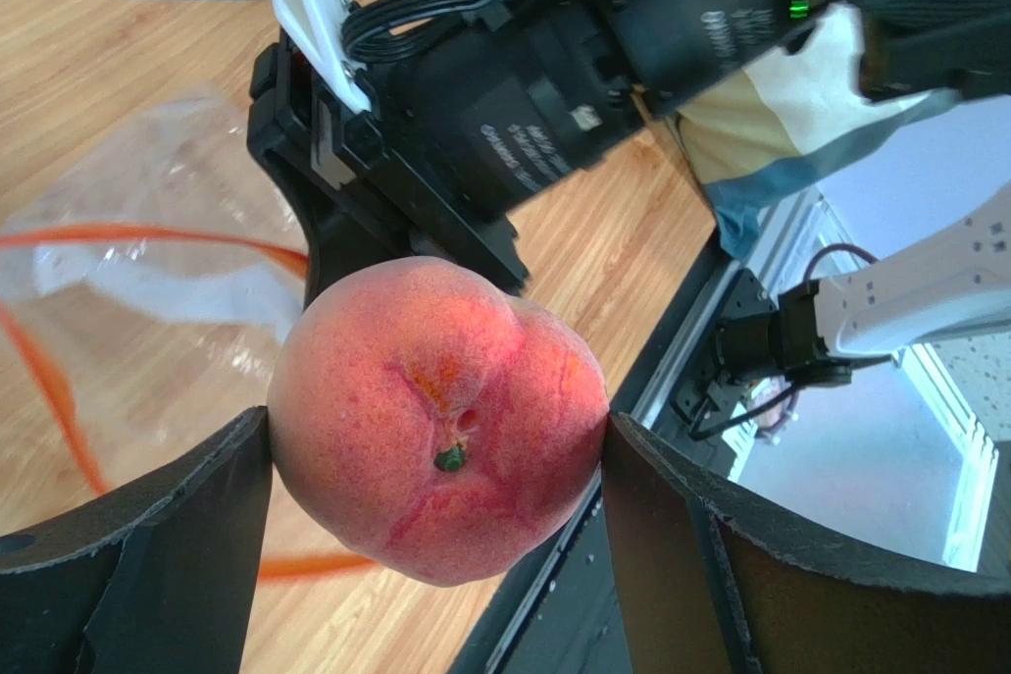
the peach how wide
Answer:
Probably around 71 millimetres.
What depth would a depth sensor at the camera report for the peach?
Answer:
Approximately 126 millimetres.
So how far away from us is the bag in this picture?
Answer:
It's roughly 373 millimetres from the lens.
